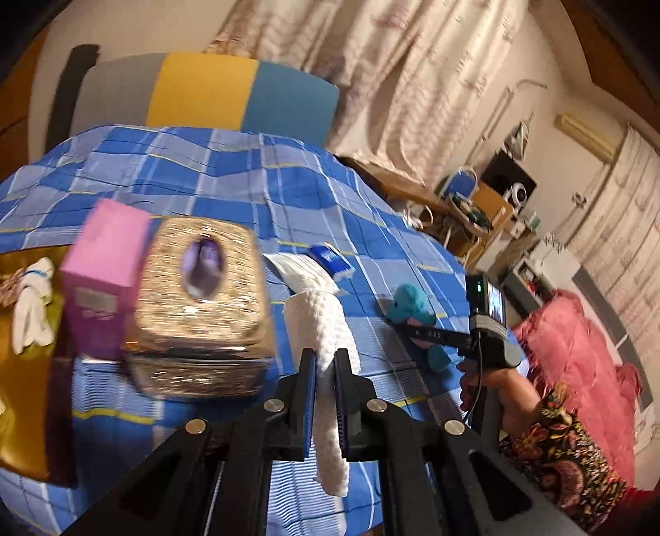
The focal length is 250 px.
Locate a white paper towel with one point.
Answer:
(326, 330)

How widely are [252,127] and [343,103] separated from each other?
45.4cm

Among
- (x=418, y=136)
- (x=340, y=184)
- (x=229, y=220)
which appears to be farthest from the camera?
(x=418, y=136)

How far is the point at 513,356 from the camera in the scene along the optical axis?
227mm

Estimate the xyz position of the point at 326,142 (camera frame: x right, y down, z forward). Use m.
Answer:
(0.012, -0.706, 1.088)

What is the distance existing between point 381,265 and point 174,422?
0.464 m

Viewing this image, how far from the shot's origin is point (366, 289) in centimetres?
44.8

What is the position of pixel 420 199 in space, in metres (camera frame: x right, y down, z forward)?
(0.453, -0.418, 1.086)

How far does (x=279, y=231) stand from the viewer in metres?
0.468

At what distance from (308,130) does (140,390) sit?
1056 millimetres

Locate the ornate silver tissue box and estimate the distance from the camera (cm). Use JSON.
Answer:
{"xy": [198, 305], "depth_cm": 17.0}

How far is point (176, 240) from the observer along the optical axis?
20.5cm

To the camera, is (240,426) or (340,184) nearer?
(240,426)

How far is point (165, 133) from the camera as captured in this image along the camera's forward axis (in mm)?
548

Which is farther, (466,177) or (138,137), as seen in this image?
(466,177)

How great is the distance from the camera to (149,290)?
158 millimetres

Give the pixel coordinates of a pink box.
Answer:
(103, 280)

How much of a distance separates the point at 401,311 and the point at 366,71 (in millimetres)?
1106

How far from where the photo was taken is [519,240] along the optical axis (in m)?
2.064

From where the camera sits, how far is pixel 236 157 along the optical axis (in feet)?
2.162
